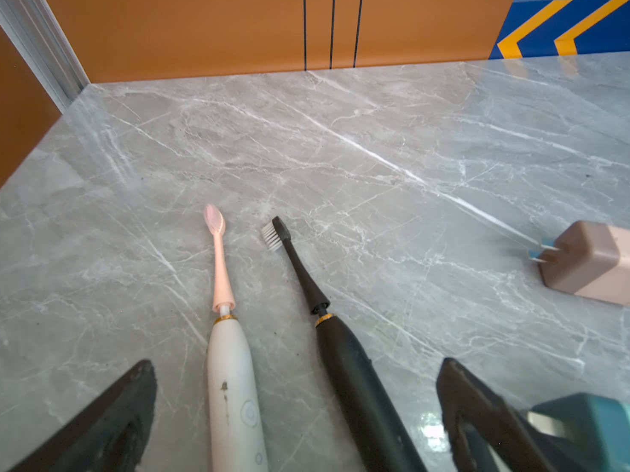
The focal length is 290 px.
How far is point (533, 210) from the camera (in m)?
0.228
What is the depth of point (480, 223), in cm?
22.1
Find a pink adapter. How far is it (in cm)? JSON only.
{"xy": [616, 265], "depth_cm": 15.6}
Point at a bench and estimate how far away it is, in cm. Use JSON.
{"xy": [385, 139], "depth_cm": 29.0}
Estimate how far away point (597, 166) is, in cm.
25.6
